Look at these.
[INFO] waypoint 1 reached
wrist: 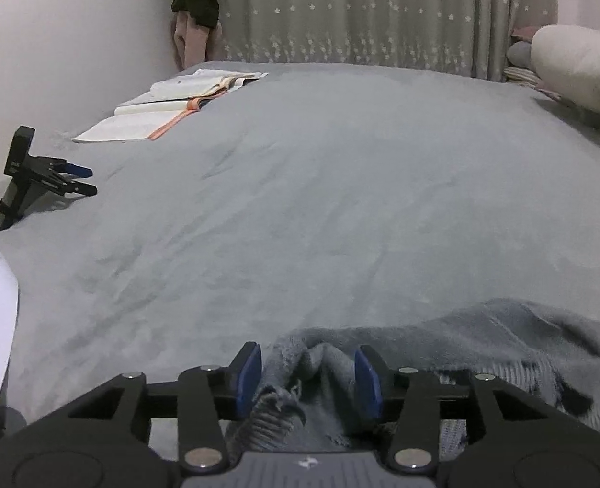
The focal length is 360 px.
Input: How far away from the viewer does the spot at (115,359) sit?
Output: 25.5 cm
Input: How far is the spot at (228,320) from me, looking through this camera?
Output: 28.5 cm
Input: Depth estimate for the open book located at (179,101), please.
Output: 87.8 cm
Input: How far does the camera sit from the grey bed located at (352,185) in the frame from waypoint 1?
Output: 45.8 cm
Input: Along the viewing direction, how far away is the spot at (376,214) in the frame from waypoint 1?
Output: 40.1 cm
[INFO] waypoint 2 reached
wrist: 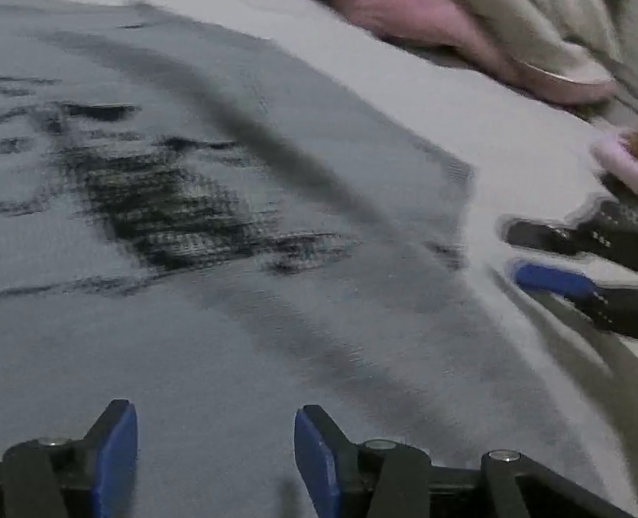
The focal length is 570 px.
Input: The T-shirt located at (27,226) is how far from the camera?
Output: 20.7 cm
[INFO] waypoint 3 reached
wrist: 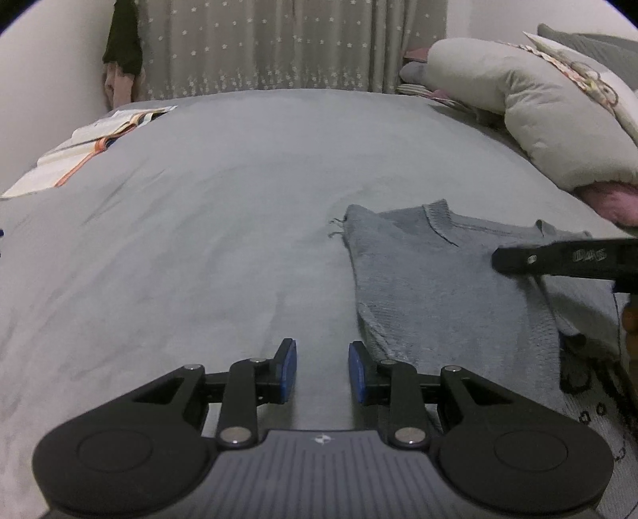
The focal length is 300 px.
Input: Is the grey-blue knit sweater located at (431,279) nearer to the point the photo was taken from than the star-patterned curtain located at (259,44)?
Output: yes
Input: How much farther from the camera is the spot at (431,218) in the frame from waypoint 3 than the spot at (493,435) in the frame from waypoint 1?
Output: 20.9 cm
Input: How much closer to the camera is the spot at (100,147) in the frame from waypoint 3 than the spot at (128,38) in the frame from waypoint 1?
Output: 106.5 cm
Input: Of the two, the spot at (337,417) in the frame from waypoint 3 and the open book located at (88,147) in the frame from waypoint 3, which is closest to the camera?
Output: the spot at (337,417) in the frame from waypoint 3
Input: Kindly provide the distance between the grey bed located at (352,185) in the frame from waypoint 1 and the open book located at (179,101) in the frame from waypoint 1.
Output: 65.5 cm
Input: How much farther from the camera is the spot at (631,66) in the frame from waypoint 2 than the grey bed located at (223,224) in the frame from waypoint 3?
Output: 58.3 cm
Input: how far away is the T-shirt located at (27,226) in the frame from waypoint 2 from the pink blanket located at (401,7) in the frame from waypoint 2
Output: 53.8 cm
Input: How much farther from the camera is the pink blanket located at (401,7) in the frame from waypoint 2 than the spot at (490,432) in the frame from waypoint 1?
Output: 55.3 cm
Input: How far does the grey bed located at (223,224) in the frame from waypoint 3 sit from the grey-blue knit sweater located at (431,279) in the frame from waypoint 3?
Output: 19.4 cm
